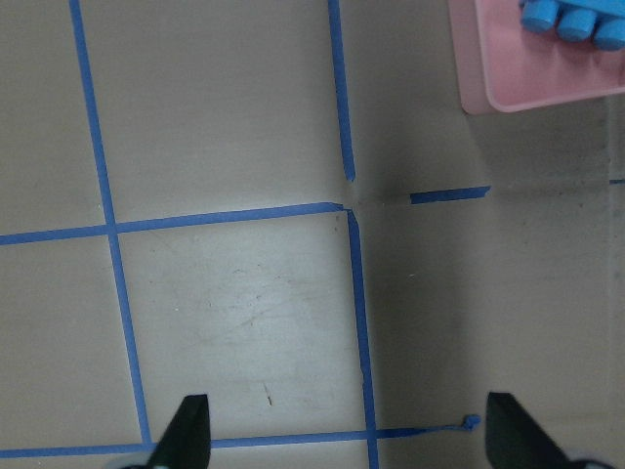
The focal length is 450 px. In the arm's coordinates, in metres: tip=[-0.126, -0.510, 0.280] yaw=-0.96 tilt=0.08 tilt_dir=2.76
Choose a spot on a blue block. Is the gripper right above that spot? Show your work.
Blue block: pixel (580, 19)
Going straight down, the gripper lands at: (346, 251)
Offset right in the picture ~ 0.165 m
Offset up in the picture ~ 0.183 m
Picture right, in the arm's axes = (cos(yaw), sin(yaw)) = (cos(-0.96), sin(-0.96)) = (0.574, -0.819)
Picture up, in the arm's axes = (-sin(yaw), cos(yaw)) = (0.819, 0.574)
Move = offset right * picture right + offset up * picture up = 0.165 * (0.574, -0.819) + 0.183 * (0.819, 0.574) = (0.245, -0.030) m
Target = tip + move = (-0.126, -0.510) + (0.245, -0.030) = (0.119, -0.540) m
Length of the move = sqrt(0.245**2 + (-0.030)**2) = 0.247 m
Lined up (within 0.02 m)? 0.247 >= 0.02, so no
